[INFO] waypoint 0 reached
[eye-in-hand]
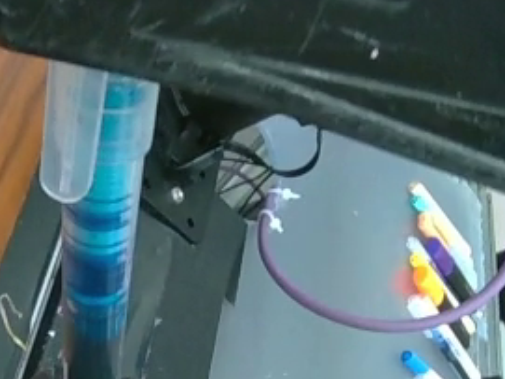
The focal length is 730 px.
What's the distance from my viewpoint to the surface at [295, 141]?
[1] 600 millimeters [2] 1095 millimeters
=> [1] 600 millimeters
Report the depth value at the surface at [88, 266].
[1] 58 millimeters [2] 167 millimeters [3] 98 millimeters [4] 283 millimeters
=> [3] 98 millimeters
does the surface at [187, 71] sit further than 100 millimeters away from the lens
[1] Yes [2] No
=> [2] No
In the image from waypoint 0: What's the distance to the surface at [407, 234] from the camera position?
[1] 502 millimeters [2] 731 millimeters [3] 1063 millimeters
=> [2] 731 millimeters
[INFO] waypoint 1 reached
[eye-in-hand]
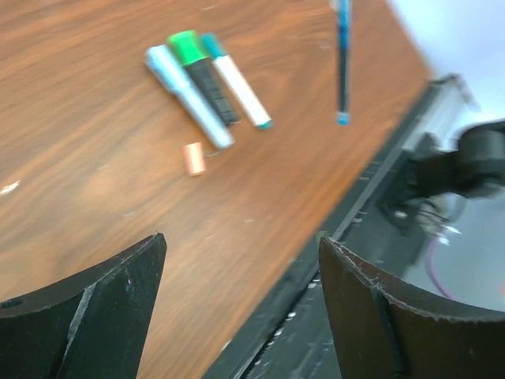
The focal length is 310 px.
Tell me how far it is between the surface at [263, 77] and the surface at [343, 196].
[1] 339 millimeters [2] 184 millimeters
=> [2] 184 millimeters
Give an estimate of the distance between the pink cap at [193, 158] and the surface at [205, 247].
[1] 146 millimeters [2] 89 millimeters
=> [2] 89 millimeters
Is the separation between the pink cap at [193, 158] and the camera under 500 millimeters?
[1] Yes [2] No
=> [1] Yes
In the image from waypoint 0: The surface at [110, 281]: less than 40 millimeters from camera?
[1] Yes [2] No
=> [2] No
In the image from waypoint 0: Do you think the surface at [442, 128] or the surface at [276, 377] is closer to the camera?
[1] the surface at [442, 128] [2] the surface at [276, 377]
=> [1] the surface at [442, 128]
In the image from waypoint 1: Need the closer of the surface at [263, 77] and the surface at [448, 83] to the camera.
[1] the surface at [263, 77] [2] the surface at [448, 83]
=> [1] the surface at [263, 77]
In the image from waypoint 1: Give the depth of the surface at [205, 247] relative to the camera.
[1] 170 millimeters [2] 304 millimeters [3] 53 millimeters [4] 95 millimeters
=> [2] 304 millimeters
